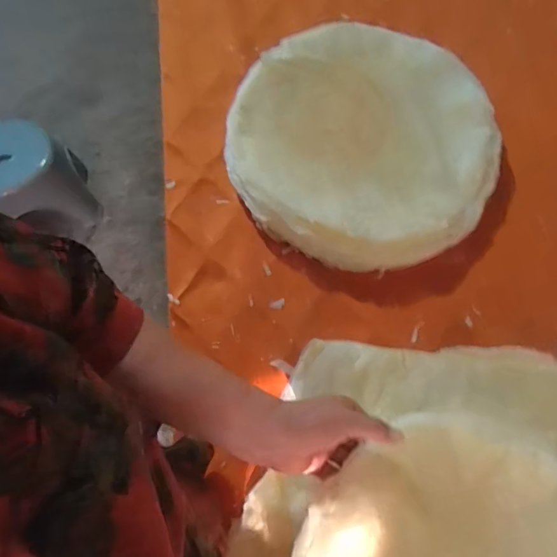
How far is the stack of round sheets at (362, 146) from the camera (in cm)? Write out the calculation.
Endpoints: (224, 146), (502, 146)
Actual size: about 40.5 cm
Apparent size = 502 - 224 = 278 px
Focal length: about 450 px
Depth = focal length * actual size / apparent size = 450 * 40.5 / 278 = 65.6 cm
